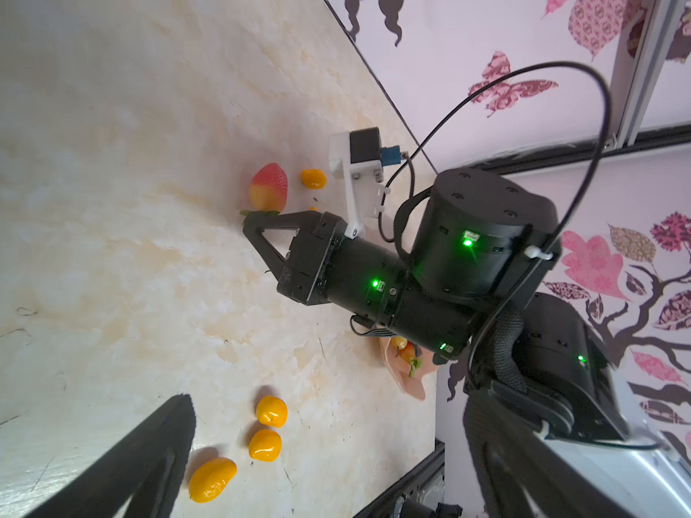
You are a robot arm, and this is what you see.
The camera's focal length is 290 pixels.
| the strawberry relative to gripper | 5.5 cm left, 1.2 cm up and 21.3 cm forward. |
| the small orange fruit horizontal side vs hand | Left. |
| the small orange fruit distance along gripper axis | 30.6 cm. |
